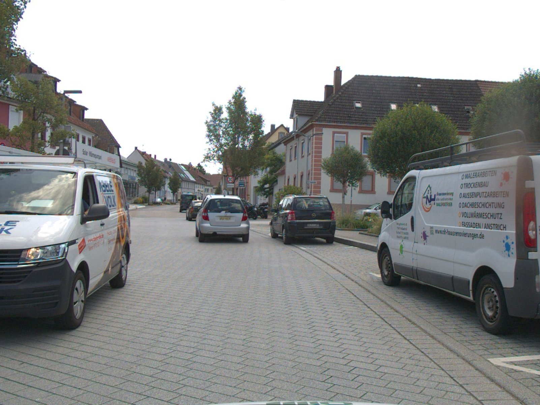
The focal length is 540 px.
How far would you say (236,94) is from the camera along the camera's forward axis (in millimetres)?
44827

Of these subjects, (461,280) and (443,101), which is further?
(443,101)

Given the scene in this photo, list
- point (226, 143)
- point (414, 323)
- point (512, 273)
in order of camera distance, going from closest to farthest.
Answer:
1. point (512, 273)
2. point (414, 323)
3. point (226, 143)

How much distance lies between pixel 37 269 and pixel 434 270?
5.19 meters

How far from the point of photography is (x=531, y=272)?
5.46m

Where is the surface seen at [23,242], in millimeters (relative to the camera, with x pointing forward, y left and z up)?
(6165, 2762, -429)

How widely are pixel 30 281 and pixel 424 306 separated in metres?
5.11

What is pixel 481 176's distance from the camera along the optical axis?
6455mm

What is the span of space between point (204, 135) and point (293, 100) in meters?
9.88

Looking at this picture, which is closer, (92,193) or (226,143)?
(92,193)

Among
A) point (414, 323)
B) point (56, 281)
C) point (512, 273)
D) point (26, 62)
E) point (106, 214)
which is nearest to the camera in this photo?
point (512, 273)

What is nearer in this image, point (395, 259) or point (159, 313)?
point (159, 313)

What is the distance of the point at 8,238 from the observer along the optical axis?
20.2 ft

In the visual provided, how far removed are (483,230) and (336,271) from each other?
5339mm

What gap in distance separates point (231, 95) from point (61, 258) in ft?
130

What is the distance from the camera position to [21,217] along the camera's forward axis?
657 cm

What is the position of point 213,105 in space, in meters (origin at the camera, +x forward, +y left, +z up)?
(44.66, 4.58, 7.55)

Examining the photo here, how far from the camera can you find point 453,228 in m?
7.09

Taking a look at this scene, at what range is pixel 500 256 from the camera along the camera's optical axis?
6.00m

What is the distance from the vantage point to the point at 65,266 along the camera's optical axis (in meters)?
6.32

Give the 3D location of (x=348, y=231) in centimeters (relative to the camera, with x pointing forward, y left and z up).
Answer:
(2260, -328, -116)

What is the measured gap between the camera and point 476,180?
658cm

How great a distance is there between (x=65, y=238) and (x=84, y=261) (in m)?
0.38
